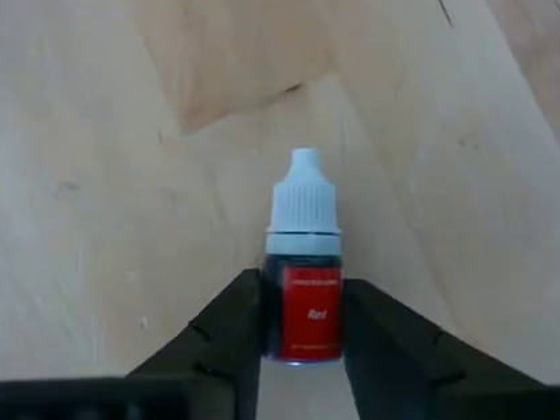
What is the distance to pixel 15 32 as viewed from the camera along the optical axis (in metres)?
0.110

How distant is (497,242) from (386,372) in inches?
2.10

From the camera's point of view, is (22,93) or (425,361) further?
(22,93)

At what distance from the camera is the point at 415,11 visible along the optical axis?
11.4 centimetres

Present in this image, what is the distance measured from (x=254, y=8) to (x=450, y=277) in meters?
0.085

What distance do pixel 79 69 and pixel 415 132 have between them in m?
0.087

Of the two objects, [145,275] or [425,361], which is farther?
[145,275]

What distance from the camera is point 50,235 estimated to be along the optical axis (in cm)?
10.6

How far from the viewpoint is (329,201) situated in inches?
3.92

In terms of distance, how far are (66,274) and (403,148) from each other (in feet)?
0.296

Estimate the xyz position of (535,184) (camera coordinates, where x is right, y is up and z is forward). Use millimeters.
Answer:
(65, 6, 112)

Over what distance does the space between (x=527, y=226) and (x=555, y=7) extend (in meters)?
0.058

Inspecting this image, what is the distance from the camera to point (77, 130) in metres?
0.108

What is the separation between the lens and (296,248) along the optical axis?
9.5 centimetres

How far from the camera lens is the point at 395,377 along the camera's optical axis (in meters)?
0.073

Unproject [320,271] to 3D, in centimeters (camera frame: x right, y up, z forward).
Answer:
(0.9, -1.3, 9.3)

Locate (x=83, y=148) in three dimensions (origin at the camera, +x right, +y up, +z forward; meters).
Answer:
(-0.049, 0.016, 0.108)

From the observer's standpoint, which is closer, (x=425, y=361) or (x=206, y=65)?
(x=425, y=361)

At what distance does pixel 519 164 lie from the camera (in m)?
0.112

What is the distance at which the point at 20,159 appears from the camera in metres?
0.107

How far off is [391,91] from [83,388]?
0.330ft
